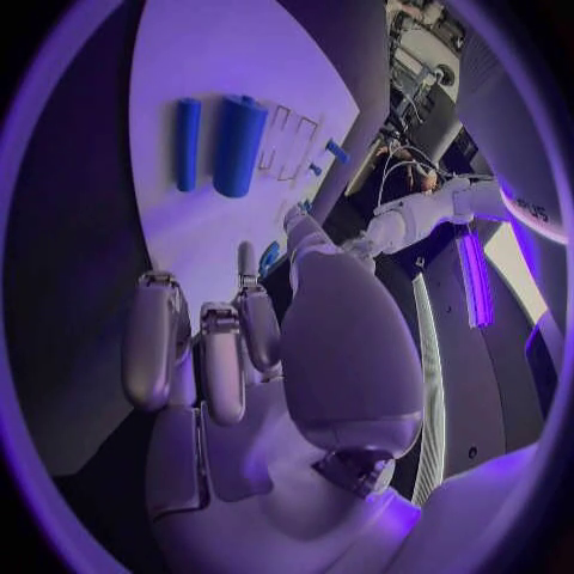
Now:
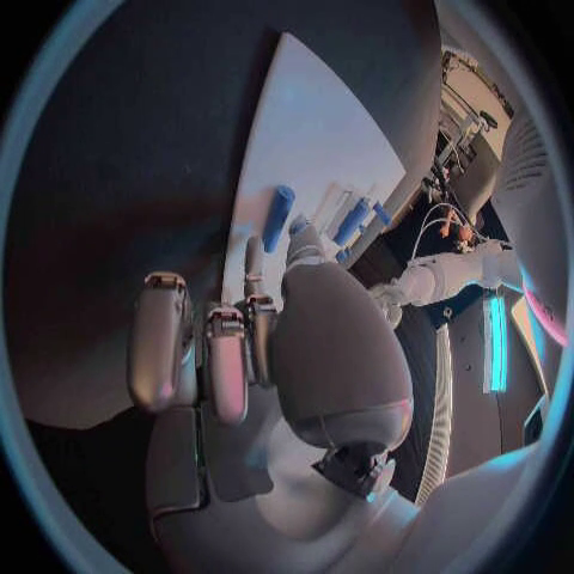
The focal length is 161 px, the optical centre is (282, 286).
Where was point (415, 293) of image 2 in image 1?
[386, 240]
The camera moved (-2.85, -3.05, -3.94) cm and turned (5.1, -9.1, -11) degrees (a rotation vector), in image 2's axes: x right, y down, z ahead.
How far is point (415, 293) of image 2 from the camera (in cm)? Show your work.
Same point in image 1: (386, 240)
Lens distortion: too large to triangulate
Depth by eye ≈ 35.1 cm
